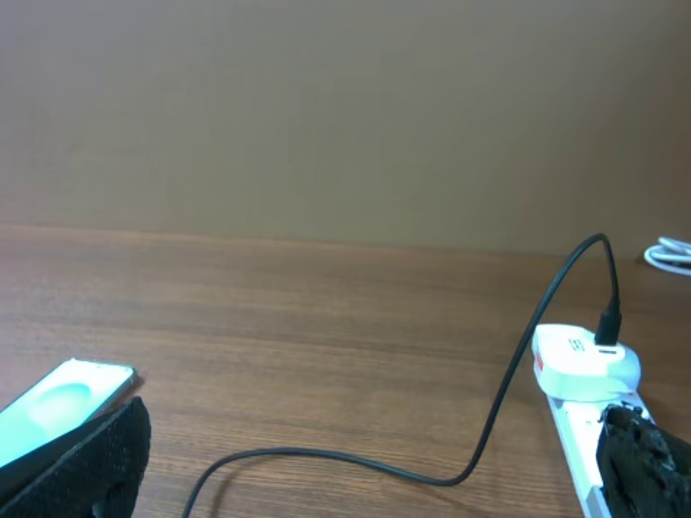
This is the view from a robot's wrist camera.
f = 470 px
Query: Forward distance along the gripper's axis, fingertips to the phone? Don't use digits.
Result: Twenty-one centimetres.
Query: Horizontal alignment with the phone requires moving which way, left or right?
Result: Left.
